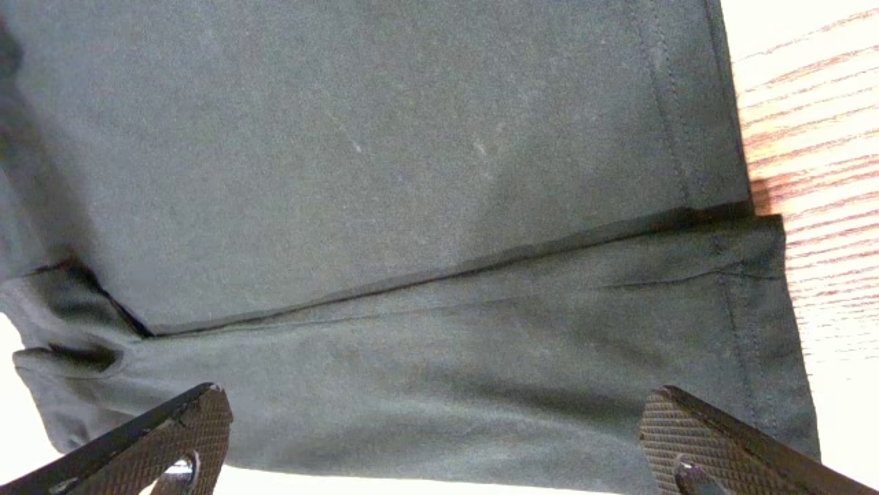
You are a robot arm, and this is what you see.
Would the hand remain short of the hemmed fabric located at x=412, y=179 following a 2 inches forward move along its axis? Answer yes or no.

Yes.

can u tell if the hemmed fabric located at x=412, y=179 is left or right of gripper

Left.

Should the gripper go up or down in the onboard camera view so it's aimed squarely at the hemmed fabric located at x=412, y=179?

Up.

